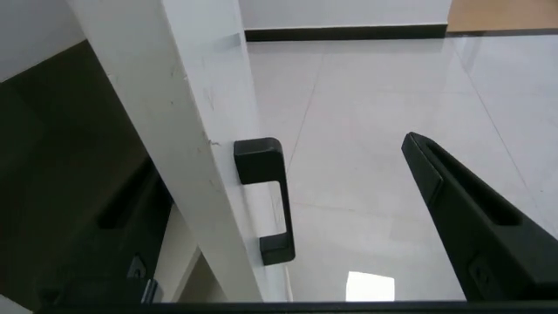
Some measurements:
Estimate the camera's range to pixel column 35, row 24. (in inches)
7.6

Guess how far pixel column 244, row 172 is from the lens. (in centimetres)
13.2

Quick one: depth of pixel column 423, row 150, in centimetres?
11.3

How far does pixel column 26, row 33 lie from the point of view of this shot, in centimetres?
18.8

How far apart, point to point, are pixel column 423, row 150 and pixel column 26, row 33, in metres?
0.248

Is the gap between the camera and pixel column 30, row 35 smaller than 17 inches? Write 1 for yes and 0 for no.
1

